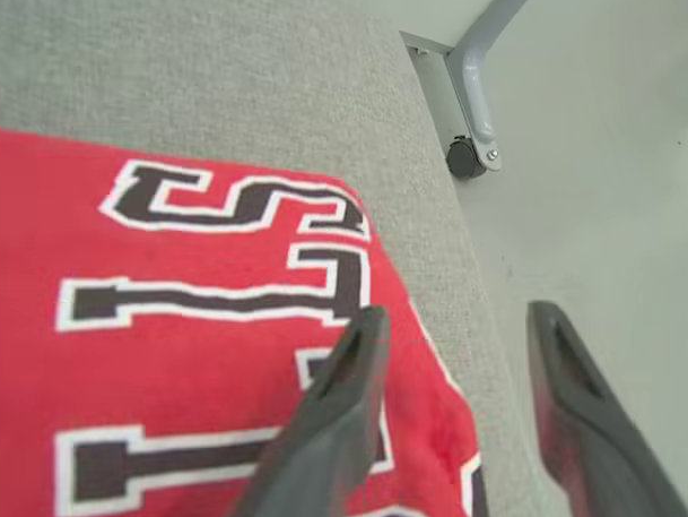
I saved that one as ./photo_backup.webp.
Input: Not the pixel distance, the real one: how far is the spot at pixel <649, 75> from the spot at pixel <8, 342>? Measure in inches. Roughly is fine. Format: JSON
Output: {"result_in": 63}
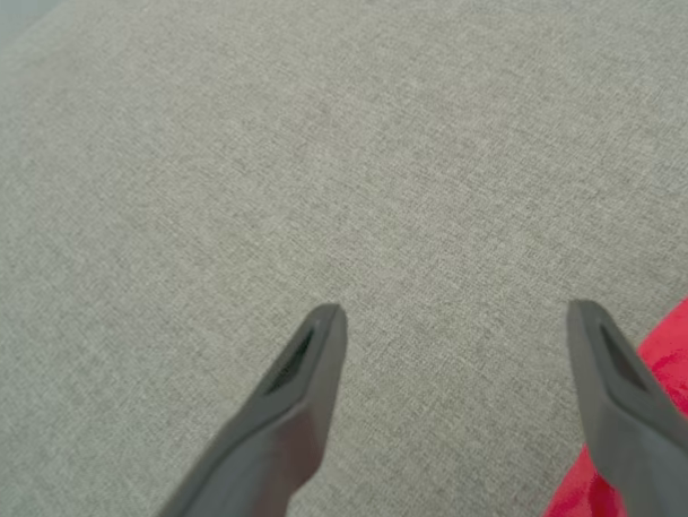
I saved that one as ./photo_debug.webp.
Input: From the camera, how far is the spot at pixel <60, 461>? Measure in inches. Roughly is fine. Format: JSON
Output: {"result_in": 9}
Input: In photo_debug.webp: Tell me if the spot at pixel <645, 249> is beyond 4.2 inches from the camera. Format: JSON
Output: {"result": true}
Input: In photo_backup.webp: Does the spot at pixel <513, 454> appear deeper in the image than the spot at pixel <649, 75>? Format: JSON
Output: {"result": false}
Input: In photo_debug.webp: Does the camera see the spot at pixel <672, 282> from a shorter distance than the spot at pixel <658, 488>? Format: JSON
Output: {"result": false}
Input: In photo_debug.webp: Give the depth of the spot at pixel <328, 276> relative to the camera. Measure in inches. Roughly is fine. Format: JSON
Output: {"result_in": 9}
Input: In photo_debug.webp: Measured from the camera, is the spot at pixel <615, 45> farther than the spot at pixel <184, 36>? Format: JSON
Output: {"result": false}
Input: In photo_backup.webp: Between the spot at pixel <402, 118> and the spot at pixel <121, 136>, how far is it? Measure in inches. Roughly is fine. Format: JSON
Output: {"result_in": 5}
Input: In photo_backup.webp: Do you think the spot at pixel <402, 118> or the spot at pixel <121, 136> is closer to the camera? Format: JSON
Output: {"result": "spot at pixel <121, 136>"}
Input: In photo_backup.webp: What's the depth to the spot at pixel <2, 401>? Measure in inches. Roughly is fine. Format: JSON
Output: {"result_in": 4}
